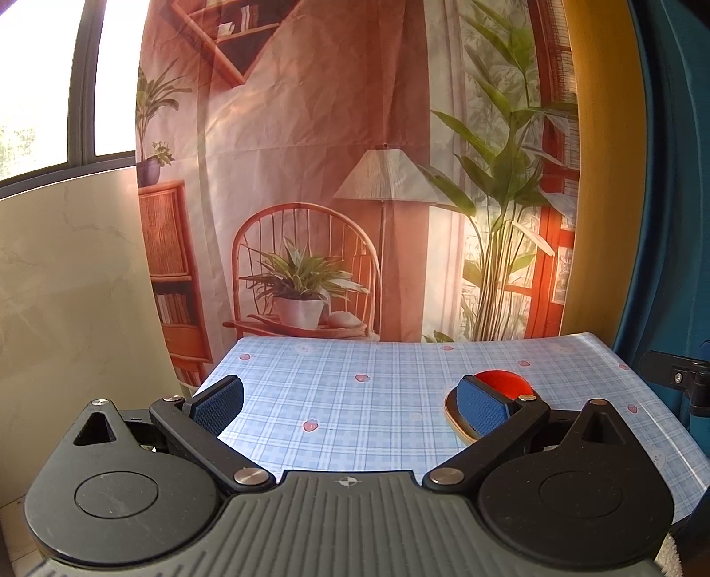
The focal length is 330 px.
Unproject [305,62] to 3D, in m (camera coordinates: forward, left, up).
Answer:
(0.605, 0.101, 0.529)

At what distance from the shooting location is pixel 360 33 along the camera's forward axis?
0.560 m

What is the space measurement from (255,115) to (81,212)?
2.012ft

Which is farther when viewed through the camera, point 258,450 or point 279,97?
point 279,97

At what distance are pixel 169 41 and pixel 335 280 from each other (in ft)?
2.715

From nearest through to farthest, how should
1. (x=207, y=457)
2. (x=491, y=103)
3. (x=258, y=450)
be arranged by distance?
(x=207, y=457), (x=258, y=450), (x=491, y=103)

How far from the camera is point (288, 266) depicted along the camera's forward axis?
796 mm

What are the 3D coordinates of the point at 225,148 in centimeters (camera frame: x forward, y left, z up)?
(70.5, 30.1, 35.8)

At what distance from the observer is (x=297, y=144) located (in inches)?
26.87

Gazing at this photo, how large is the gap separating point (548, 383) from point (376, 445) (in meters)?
0.354

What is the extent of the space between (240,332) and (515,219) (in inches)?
30.46

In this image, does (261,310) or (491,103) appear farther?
(261,310)

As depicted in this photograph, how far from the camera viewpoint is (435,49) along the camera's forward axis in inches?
21.80

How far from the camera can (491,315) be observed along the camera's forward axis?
29.98 inches

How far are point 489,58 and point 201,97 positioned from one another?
0.691m

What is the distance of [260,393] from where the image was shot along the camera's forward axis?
552 mm

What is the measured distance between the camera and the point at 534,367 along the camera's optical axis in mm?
586

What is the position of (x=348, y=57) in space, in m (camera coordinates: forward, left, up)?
(0.590, 0.004, 0.526)

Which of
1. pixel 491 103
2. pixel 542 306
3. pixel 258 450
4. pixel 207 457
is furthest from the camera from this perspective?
pixel 542 306

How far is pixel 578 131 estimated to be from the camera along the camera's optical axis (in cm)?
55.6

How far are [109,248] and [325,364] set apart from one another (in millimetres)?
781

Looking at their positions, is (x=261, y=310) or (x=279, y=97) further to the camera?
(x=261, y=310)

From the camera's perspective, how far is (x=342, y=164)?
68.8 centimetres
